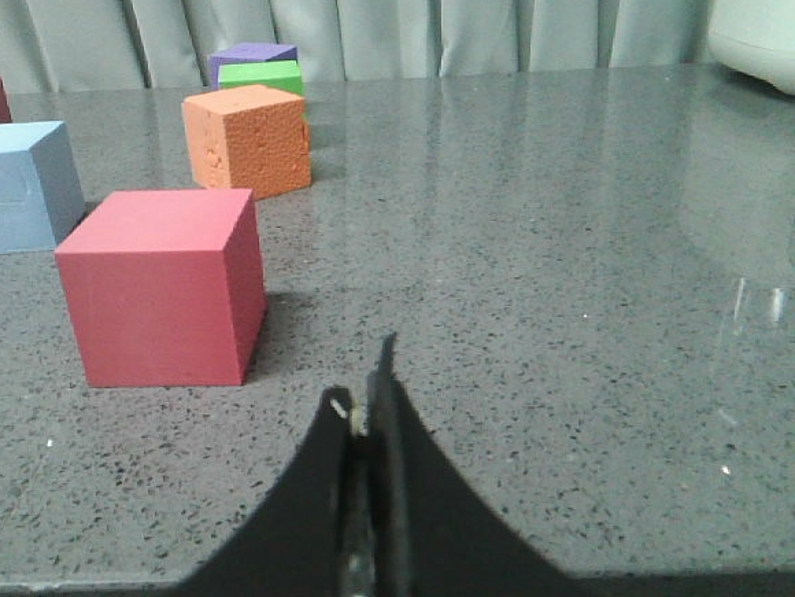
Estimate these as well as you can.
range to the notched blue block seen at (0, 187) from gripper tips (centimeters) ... 32.9
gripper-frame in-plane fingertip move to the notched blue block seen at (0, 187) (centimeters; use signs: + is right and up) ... -19.7, -2.7
